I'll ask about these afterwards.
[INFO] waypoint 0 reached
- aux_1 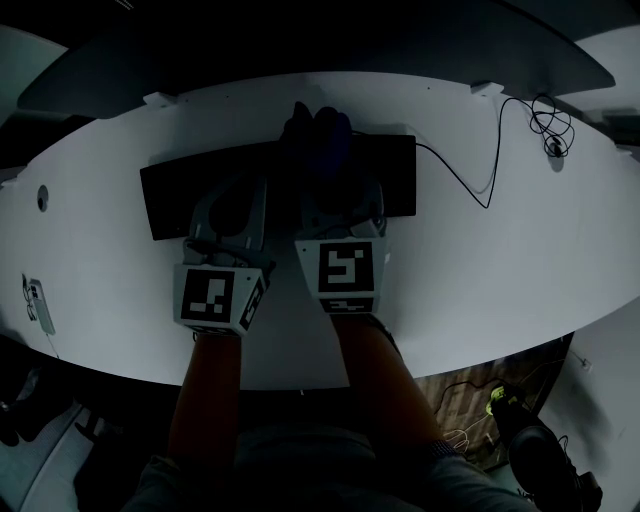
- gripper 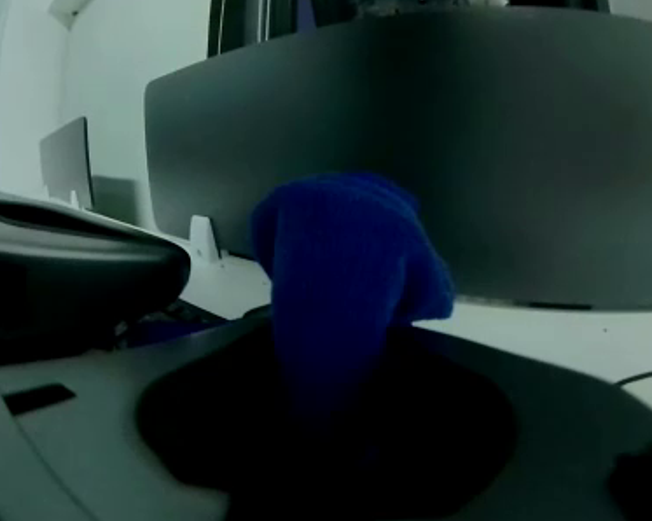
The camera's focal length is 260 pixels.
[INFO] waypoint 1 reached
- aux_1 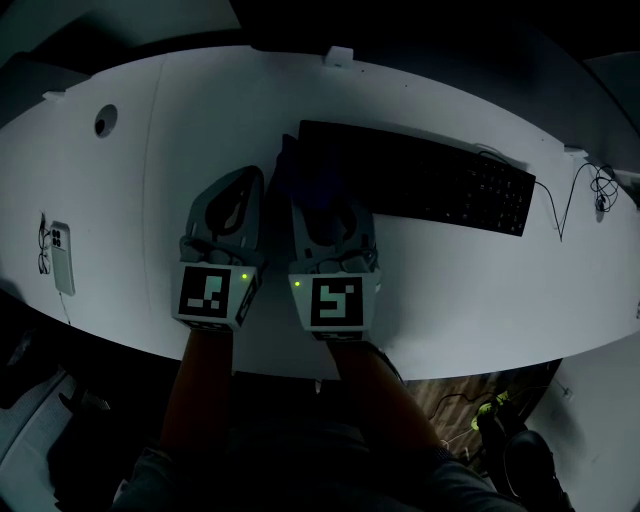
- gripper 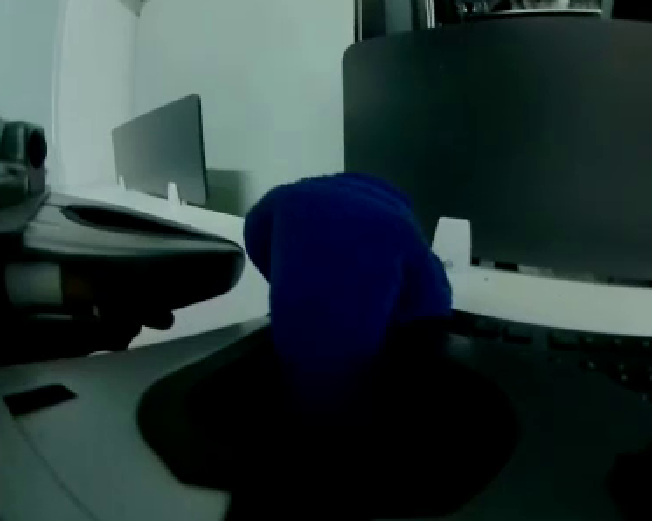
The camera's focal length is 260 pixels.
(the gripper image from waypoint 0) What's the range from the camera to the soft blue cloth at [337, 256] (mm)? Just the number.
73
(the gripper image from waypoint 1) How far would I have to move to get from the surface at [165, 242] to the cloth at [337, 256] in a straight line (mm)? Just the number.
80
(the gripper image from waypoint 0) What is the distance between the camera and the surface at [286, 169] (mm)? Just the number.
246
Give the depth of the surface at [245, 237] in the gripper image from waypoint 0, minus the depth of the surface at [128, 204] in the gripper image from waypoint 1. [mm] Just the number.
-399
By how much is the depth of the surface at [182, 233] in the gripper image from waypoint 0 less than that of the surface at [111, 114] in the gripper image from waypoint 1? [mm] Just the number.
609
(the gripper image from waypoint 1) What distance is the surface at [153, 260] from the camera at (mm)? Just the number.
94
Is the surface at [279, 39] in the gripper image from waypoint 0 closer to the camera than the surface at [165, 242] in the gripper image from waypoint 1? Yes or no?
no
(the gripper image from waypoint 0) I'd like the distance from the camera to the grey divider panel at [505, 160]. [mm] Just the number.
163
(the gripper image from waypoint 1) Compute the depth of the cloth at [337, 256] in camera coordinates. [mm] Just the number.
72
